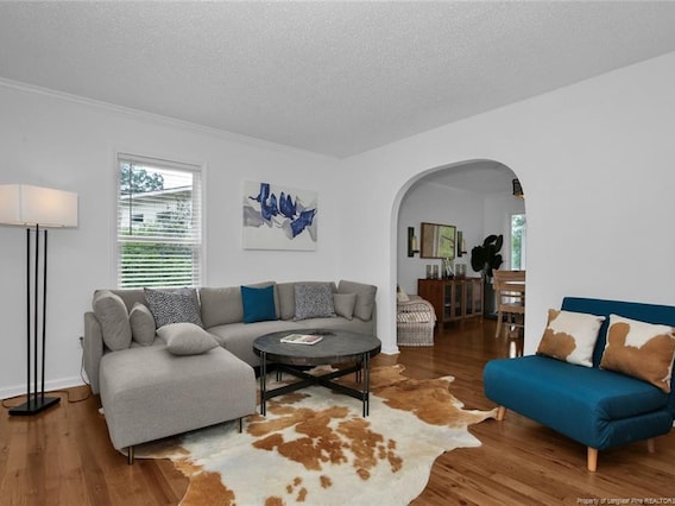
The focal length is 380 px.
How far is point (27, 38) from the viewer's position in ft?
8.28

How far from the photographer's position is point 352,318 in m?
4.68

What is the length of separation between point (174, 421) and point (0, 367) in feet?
6.73

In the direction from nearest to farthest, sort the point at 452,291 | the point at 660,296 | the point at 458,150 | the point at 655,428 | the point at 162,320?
1. the point at 655,428
2. the point at 660,296
3. the point at 162,320
4. the point at 458,150
5. the point at 452,291

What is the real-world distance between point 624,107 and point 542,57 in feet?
2.62

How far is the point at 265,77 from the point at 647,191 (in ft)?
10.1

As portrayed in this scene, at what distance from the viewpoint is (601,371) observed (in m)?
2.57

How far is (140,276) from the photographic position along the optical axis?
3.96m

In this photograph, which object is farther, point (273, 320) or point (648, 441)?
point (273, 320)

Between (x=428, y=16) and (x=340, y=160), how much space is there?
136 inches

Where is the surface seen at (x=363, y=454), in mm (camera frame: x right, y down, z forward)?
(152, 1222, 2323)

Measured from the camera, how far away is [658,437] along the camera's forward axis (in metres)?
2.67

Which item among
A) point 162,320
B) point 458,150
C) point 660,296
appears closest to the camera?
point 660,296

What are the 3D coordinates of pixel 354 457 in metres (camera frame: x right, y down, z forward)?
(0.10, 1.22, 2.28)

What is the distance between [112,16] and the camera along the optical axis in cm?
228

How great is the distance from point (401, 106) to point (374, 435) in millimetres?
2929

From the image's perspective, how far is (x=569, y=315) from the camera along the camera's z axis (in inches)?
115

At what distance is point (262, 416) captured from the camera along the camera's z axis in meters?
2.86

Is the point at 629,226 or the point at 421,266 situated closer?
the point at 629,226

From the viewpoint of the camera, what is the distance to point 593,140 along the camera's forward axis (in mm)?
3195

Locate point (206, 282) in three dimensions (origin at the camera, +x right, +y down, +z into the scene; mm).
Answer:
(-1530, 338, 4382)

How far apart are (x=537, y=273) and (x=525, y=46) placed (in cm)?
190

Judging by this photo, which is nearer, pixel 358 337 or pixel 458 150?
pixel 358 337
